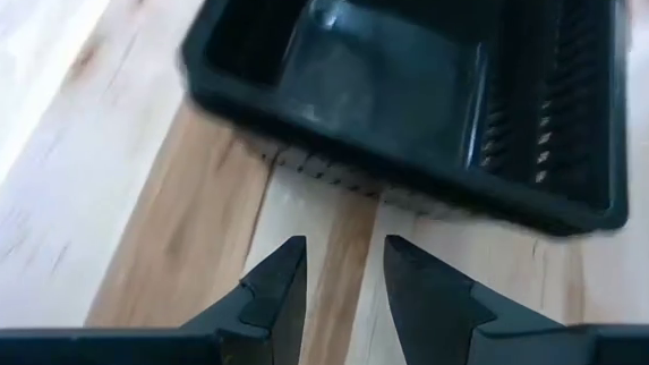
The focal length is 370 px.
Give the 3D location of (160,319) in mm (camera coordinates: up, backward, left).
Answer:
(-46, -121, 56)

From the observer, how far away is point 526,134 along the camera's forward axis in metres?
0.14

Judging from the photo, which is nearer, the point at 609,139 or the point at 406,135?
the point at 609,139

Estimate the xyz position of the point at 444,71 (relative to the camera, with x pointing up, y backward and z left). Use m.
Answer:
(0.052, -0.174, -0.056)

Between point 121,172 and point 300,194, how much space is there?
0.220 ft

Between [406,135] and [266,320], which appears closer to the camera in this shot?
[266,320]

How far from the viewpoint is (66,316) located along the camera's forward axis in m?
0.12

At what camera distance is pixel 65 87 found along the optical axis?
138 mm

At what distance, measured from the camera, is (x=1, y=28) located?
14.0cm

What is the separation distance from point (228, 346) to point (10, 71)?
0.524 ft

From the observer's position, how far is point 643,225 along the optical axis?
7.10 inches

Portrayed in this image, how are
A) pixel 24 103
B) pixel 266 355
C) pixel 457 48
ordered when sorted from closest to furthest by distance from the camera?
1. pixel 266 355
2. pixel 24 103
3. pixel 457 48

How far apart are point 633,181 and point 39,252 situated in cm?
26.2

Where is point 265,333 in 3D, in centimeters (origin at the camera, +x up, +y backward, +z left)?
(-2.2, -5.3, 0.9)

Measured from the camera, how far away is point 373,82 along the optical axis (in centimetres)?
16.6

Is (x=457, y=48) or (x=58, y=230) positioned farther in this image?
(x=457, y=48)

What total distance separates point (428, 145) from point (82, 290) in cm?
14.2

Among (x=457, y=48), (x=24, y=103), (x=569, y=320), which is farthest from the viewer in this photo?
(x=457, y=48)

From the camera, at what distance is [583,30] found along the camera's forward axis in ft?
0.45

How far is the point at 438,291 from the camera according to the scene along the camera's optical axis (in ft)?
0.23

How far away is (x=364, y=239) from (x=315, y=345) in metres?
0.04

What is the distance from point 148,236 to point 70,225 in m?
0.03

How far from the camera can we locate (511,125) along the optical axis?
15.1cm
